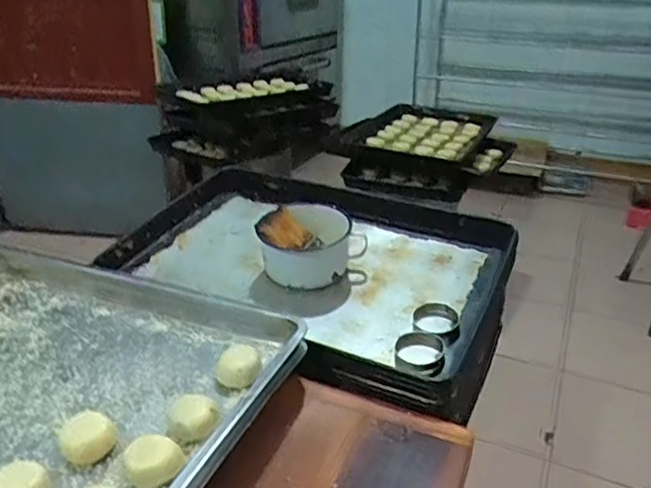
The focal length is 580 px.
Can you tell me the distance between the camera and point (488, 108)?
2.558 metres

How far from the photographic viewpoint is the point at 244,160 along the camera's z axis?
6.942ft

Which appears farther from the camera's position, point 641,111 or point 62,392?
point 641,111

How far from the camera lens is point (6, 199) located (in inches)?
97.20

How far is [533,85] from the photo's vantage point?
2260 millimetres

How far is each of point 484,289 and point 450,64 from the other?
1752 millimetres

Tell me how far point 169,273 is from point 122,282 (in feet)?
0.509

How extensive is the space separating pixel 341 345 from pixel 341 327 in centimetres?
3.0

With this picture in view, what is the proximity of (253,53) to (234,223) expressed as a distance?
1.607 metres

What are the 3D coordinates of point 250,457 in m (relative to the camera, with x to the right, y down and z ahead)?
(-0.080, 0.229, 0.627)

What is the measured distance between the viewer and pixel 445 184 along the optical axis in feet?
5.636

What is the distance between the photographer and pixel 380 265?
955 millimetres

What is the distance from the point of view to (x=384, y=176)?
5.858 feet

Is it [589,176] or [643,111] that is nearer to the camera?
[643,111]

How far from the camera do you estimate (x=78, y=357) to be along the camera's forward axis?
2.386 feet

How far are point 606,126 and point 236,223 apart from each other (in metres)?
1.916

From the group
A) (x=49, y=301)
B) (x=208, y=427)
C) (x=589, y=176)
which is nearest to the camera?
(x=208, y=427)

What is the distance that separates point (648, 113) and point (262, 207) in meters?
1.848

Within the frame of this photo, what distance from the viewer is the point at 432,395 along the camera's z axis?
2.304 feet

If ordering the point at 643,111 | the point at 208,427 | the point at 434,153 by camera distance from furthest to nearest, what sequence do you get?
the point at 643,111
the point at 434,153
the point at 208,427

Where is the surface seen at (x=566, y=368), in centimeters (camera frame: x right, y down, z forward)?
(66.3, 34.4, 161.0)

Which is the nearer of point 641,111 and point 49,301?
point 49,301

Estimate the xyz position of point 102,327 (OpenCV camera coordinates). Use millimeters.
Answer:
(-300, 113, 786)
